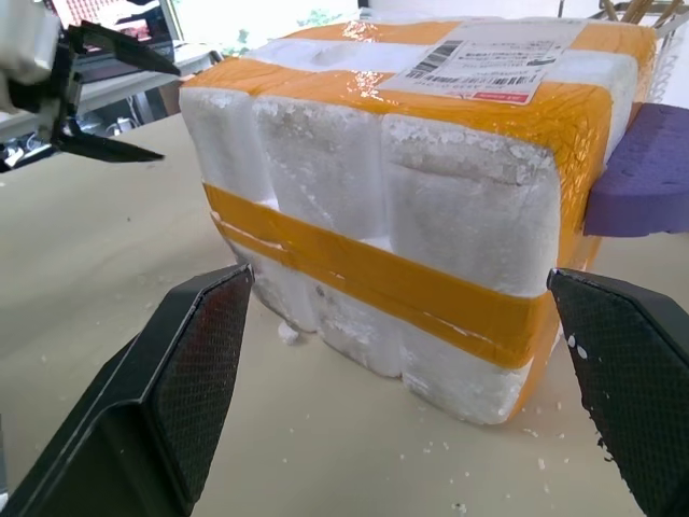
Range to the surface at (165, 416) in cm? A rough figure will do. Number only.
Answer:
6
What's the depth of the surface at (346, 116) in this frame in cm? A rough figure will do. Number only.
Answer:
17
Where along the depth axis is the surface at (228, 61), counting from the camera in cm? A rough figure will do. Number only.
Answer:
27
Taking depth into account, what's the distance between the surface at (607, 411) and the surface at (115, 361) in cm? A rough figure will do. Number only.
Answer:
9
